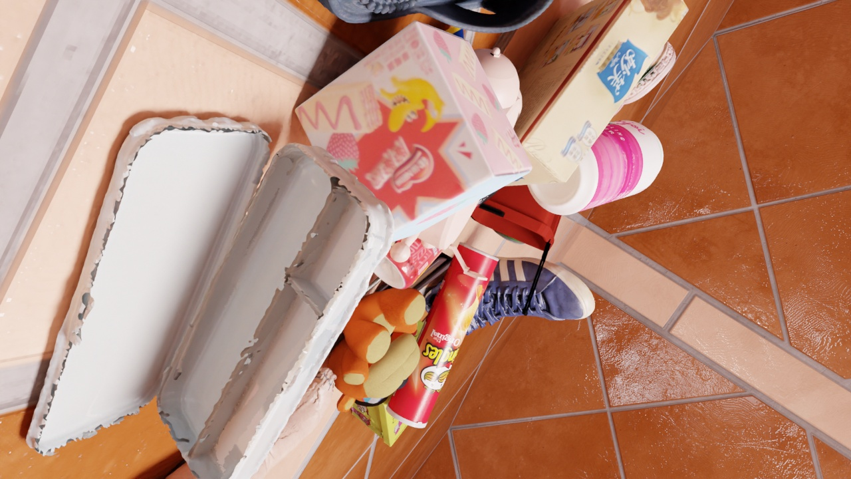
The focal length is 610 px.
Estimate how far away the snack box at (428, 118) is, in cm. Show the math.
Opposite edges: (370, 53), (457, 212)
True span across the view ~ 10.8 cm
Apparent span = sqrt((457 - 370)**2 + (212 - 53)**2) = 181 px
Depth = focal length * true span / apparent span = 610 * 10.8 / 181 = 36.4 cm
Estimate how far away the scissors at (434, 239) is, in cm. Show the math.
Opposite edges: (368, 292), (485, 199)
True span across the view ~ 16.4 cm
Apparent span = sqrt((485 - 368)**2 + (292 - 199)**2) = 149 px
Depth = focal length * true span / apparent span = 610 * 16.4 / 149 = 67.1 cm
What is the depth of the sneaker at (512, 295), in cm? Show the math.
Opposite edges: (426, 306), (586, 285)
True span across the view ~ 22.4 cm
Apparent span = sqrt((586 - 426)**2 + (306 - 285)**2) = 161 px
Depth = focal length * true span / apparent span = 610 * 22.4 / 161 = 84.9 cm
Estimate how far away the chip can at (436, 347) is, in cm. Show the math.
Opposite edges: (479, 251), (403, 422)
True span across the view ~ 21.9 cm
Apparent span = sqrt((479 - 403)**2 + (422 - 251)**2) = 187 px
Depth = focal length * true span / apparent span = 610 * 21.9 / 187 = 71.4 cm
